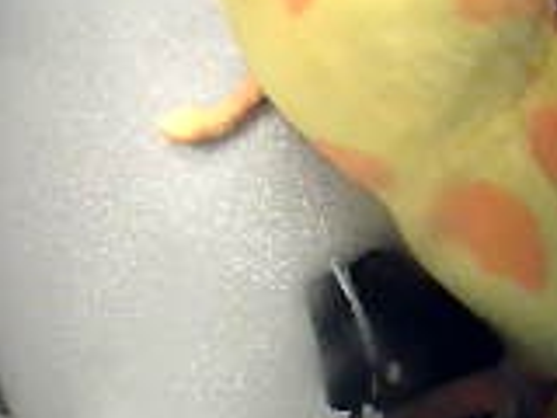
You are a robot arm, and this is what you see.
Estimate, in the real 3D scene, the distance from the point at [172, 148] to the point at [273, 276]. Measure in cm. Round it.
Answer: 5
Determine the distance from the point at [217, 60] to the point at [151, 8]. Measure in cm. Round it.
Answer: 3
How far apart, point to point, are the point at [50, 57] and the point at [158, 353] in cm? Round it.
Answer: 13
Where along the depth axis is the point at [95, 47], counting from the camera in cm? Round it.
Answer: 8
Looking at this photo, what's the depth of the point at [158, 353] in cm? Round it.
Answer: 8
